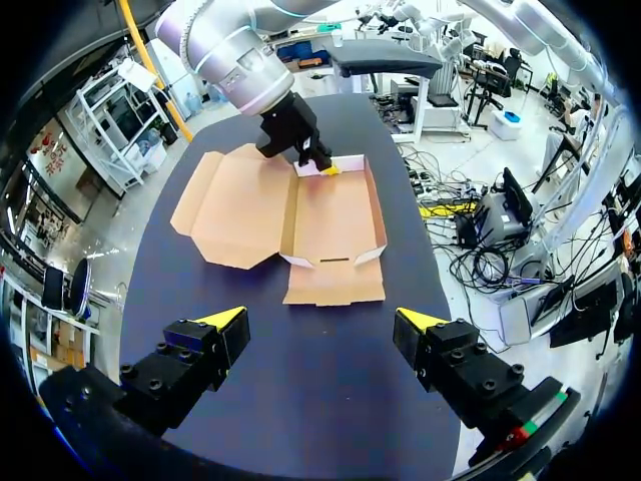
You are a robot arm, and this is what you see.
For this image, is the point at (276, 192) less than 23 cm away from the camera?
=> no
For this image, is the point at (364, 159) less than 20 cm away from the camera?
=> no
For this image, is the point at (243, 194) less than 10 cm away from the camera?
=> no
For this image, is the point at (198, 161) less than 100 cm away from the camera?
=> yes
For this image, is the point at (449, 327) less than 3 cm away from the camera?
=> no
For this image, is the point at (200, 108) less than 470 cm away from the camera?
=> yes
